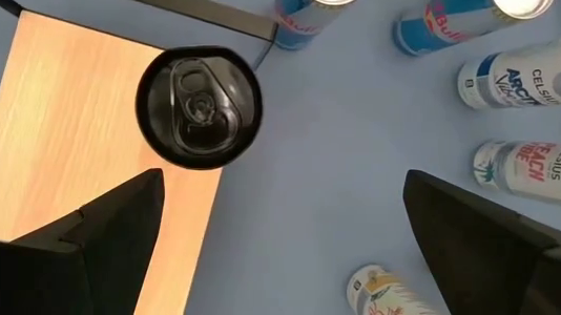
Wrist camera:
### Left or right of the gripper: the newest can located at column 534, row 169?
right

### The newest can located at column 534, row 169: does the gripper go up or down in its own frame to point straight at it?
down

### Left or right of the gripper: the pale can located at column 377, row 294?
right

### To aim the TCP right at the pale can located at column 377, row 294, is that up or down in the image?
down

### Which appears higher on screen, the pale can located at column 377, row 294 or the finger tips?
the finger tips

